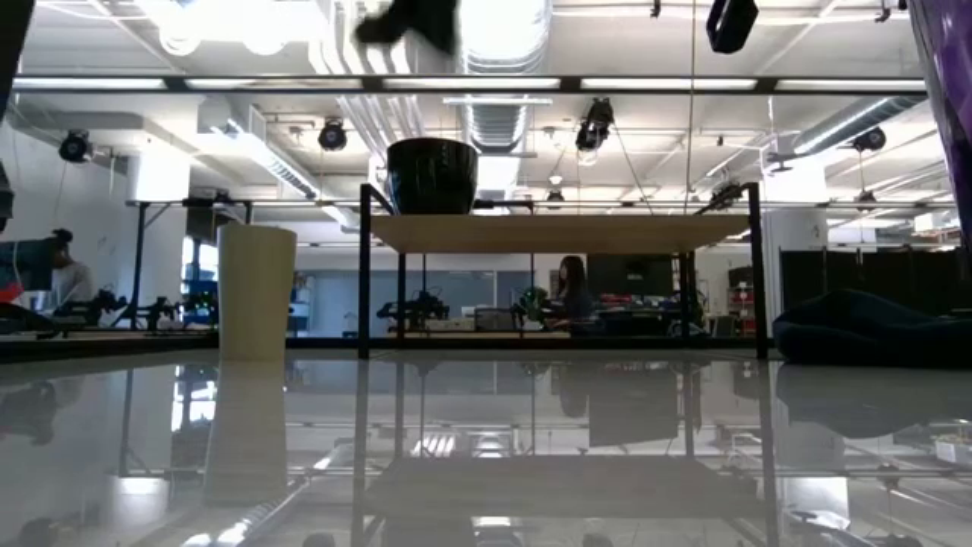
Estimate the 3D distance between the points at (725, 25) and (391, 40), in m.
0.31
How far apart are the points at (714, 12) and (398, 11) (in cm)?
30.4
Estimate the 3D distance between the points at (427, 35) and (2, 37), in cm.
37.6
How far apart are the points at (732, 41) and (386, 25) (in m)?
0.32
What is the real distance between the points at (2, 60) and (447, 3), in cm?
40.4
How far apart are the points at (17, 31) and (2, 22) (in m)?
0.01
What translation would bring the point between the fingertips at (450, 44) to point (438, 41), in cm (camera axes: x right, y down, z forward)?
-1.3, 0.5, -1.8
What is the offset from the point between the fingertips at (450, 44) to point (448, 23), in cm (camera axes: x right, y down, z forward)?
0.0, -1.7, -1.8
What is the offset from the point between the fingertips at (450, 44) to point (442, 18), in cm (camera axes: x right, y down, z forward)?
-0.8, -2.2, -1.8
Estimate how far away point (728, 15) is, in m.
0.42
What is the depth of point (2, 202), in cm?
41.1
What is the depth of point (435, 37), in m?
0.57
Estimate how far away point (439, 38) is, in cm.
56.7
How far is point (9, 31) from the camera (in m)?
0.41
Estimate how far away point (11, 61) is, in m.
0.41
